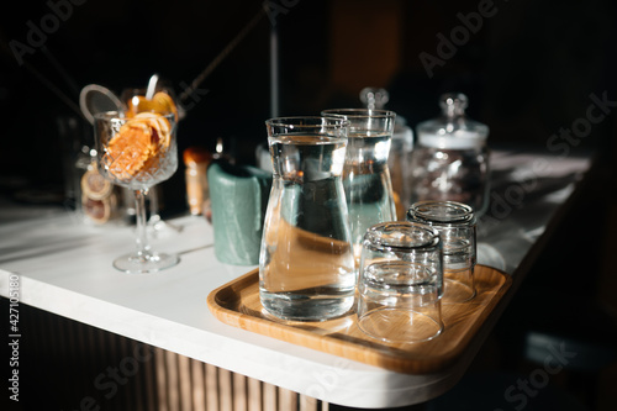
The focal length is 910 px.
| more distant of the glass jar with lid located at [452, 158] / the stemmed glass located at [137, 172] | The glass jar with lid |
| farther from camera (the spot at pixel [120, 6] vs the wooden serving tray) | The spot at pixel [120, 6] |
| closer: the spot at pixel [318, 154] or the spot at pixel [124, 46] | The spot at pixel [318, 154] |
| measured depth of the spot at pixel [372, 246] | 34.4 inches |
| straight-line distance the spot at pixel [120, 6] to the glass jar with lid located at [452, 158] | 24.4 inches |
